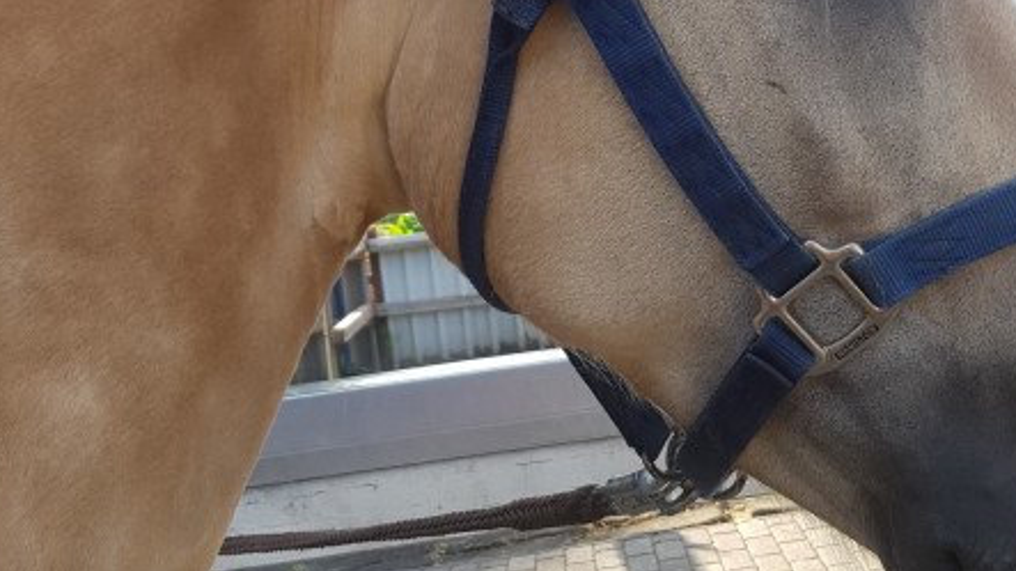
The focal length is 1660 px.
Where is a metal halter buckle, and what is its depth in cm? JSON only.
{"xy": [810, 280], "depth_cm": 70.6}
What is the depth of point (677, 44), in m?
0.711
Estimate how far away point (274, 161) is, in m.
0.728
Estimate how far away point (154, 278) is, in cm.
70.6
